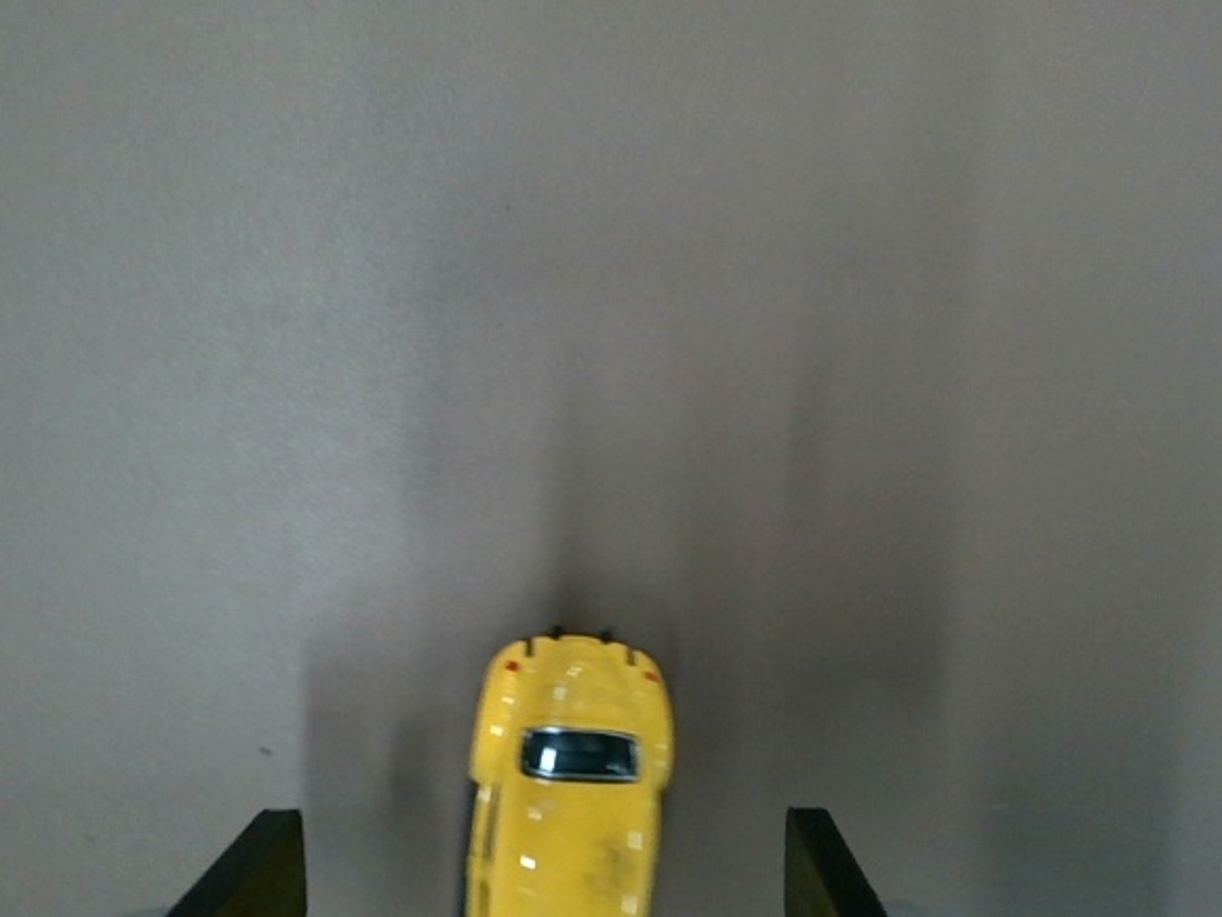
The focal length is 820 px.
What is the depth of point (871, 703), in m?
0.211
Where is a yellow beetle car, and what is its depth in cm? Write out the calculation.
Position in the image: (572, 749)
Edge pixels: (470, 817), (658, 837)
Span in pixels = sqrt((658 - 470)**2 + (837 - 817)**2) = 189 px
Actual span ~ 4.3 cm
Distance from the camera = focal length * actual span / span in pixels = 820 * 4.3 / 189 = 18.7 cm
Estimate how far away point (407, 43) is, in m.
0.190
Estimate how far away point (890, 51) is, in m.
0.202
